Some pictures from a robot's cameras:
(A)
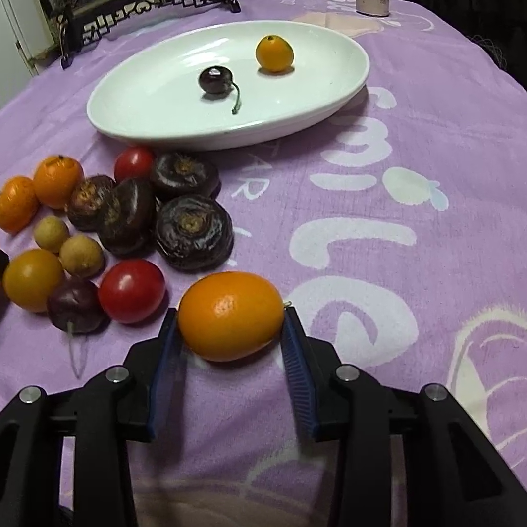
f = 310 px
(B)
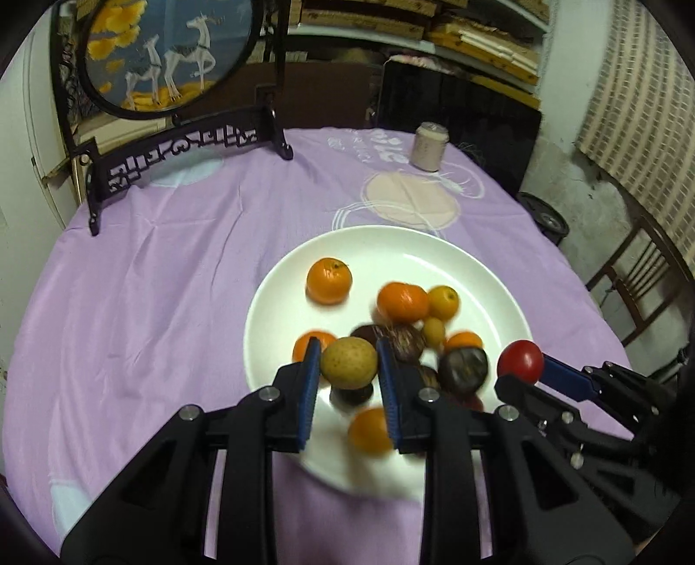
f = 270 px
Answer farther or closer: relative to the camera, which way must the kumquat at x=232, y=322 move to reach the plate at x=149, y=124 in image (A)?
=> farther
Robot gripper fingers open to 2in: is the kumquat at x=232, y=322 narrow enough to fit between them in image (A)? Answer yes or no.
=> Yes
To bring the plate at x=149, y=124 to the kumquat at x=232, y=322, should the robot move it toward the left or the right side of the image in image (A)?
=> right
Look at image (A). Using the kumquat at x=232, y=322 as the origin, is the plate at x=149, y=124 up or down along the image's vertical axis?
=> up
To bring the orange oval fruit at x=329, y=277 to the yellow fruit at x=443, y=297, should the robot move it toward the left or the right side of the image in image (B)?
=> right
